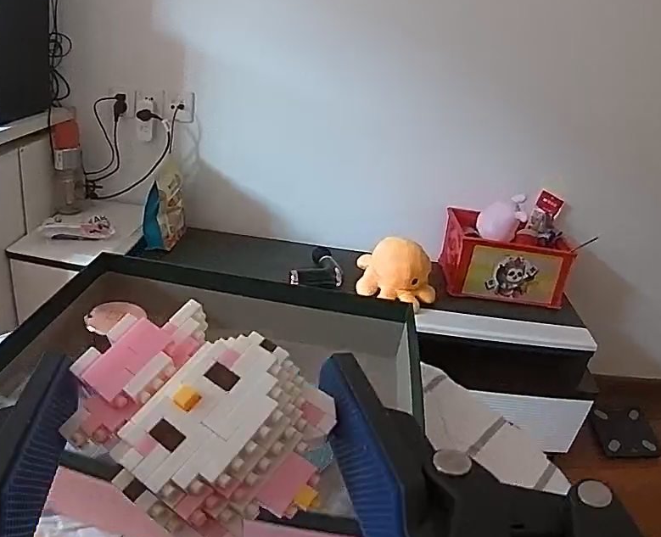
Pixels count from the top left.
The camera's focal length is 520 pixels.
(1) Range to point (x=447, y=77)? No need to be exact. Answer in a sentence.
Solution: The camera is 1.3 m from point (x=447, y=77).
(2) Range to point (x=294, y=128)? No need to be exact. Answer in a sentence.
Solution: The camera is 1.4 m from point (x=294, y=128).
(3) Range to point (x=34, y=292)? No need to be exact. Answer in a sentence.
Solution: The camera is 1.2 m from point (x=34, y=292).
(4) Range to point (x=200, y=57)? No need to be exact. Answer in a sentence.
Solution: The camera is 1.3 m from point (x=200, y=57).
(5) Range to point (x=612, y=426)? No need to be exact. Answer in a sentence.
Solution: The camera is 1.5 m from point (x=612, y=426).
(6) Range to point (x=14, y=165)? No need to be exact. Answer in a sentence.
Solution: The camera is 1.1 m from point (x=14, y=165).
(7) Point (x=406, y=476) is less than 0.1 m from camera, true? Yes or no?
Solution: yes
